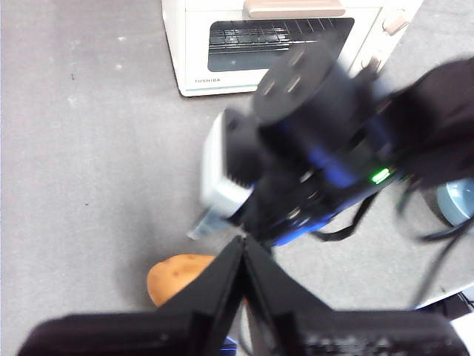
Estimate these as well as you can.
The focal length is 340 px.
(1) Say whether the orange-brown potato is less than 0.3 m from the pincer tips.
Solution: yep
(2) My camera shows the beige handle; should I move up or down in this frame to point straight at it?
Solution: up
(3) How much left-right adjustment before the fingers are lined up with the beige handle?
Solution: 0.051 m right
